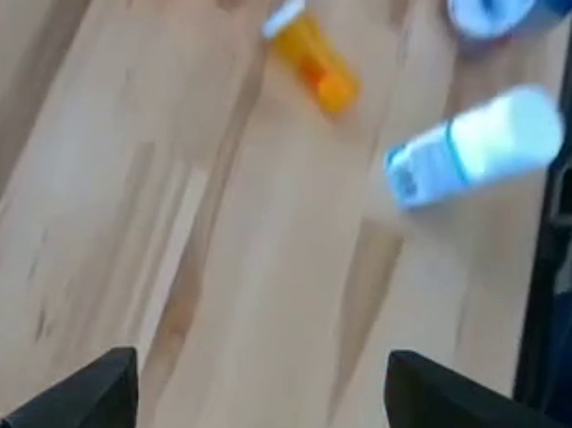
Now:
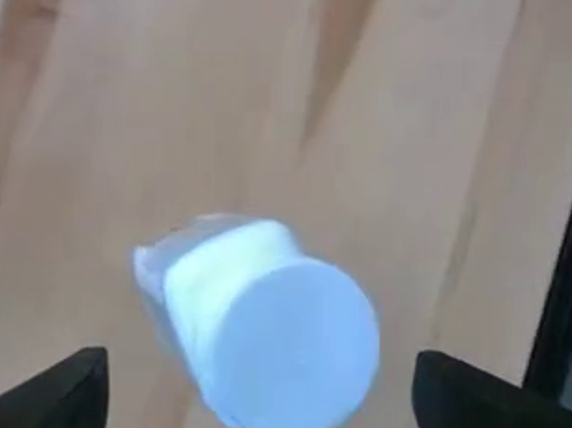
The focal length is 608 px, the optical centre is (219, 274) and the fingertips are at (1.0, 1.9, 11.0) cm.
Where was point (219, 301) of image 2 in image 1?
out of view
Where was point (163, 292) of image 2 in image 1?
out of view
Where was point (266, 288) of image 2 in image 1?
out of view
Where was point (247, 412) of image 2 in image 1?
out of view
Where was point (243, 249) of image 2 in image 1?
out of view
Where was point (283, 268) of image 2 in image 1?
out of view
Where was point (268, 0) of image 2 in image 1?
[312, 323]
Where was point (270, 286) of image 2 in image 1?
out of view
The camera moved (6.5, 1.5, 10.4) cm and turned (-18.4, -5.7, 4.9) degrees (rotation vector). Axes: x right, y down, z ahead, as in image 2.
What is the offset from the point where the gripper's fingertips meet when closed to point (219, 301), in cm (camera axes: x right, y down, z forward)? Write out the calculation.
In image 1: out of view, so can't triangulate
Depth ≈ 14.0 cm
Right of the camera = (x - centre x) · depth / focal length = (219 - 219) · 14.0 / 608 = 0.0 cm
Down from the camera = (y - centre y) · depth / focal length = (301 - 274) · 14.0 / 608 = 0.6 cm
Offset = (right, down, depth) - fingertips = (0.0, 0.6, 14.0) - (1.0, 1.9, 11.0) = (-1.0, -1.3, 3.0) cm
Between the fingers? no
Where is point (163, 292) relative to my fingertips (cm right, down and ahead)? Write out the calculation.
In image 1: out of view, so can't triangulate
Depth ≈ 16.4 cm
Right of the camera = (x - centre x) · depth / focal length = (163 - 219) · 16.4 / 608 = -1.5 cm
Down from the camera = (y - centre y) · depth / focal length = (292 - 274) · 16.4 / 608 = 0.5 cm
Offset = (right, down, depth) - fingertips = (-1.5, 0.5, 16.4) - (1.0, 1.9, 11.0) = (-2.5, -1.4, 5.4) cm
Between the fingers? no
